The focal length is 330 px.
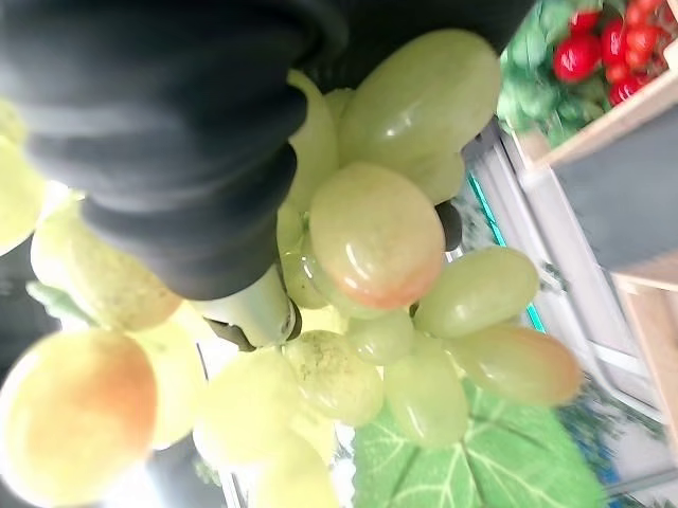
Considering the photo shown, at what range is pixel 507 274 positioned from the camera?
0.098 meters

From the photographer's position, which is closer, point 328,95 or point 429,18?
point 429,18

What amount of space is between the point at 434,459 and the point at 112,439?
0.089 m

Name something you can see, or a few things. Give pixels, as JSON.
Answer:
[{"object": "grapes", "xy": [377, 228]}]

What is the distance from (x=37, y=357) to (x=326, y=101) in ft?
0.327

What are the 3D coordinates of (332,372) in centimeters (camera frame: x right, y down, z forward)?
(0.3, 3.1, 10.1)

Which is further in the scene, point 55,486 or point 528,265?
point 528,265

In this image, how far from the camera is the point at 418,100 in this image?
7.7 cm

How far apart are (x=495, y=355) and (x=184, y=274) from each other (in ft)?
0.291

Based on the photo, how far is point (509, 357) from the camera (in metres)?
0.098

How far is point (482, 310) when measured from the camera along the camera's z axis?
97 millimetres

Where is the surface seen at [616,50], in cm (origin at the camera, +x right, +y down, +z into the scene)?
(42.6, -31.9, 47.8)

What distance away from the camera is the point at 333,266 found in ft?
0.249

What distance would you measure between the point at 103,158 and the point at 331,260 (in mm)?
46

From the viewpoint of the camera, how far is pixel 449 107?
3.01 inches

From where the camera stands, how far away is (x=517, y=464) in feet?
0.322

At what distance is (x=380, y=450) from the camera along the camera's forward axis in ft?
0.344

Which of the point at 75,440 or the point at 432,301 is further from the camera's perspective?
the point at 432,301
